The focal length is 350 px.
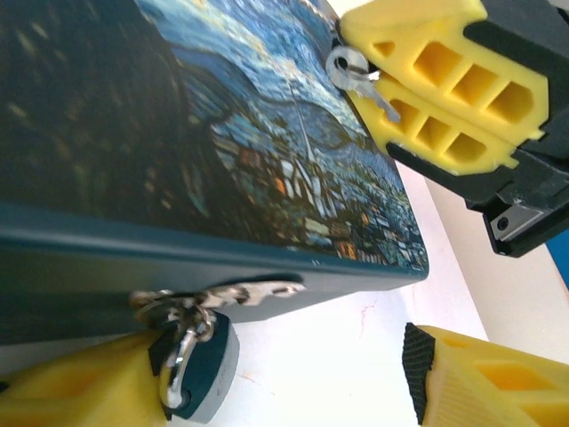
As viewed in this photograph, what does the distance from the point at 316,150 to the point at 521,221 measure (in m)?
0.098

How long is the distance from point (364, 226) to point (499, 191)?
57 mm

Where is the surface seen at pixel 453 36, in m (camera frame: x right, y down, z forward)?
(0.044, -0.046, 0.090)

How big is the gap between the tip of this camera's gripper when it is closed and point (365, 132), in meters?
0.071

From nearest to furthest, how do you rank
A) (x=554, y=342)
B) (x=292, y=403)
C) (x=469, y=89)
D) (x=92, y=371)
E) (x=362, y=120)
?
(x=92, y=371), (x=469, y=89), (x=362, y=120), (x=292, y=403), (x=554, y=342)

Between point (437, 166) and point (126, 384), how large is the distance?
0.357 ft

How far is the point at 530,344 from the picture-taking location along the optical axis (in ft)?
1.799

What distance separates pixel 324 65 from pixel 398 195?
49 mm

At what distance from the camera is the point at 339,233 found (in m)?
0.080

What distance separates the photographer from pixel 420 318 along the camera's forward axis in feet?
1.067

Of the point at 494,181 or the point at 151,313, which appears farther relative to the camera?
the point at 494,181

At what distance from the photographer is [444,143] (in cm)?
11.3

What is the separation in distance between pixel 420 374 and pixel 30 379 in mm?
82

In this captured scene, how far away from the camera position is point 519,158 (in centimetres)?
10.4

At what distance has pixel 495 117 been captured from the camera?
9.9cm

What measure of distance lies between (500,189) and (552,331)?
0.576 meters

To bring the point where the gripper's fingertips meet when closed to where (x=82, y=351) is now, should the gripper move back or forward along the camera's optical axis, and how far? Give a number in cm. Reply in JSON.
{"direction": "back", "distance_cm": 1.8}

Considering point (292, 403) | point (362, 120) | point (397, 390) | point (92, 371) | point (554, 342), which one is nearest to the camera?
point (92, 371)

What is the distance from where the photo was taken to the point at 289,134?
0.257 feet

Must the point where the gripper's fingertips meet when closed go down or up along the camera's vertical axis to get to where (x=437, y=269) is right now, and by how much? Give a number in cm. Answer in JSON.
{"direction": "down", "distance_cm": 3.9}

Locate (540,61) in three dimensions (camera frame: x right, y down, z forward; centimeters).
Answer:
(6.3, -3.7, 8.5)

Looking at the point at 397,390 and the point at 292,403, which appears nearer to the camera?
the point at 292,403

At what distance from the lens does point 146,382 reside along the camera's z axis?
74 mm

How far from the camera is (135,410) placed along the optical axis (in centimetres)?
6.9

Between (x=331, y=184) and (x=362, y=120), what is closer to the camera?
(x=331, y=184)

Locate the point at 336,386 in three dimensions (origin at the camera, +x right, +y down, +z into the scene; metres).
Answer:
(0.027, 0.090, 0.180)

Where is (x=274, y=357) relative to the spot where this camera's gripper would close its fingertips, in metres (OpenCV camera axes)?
(-0.006, 0.028, 0.059)
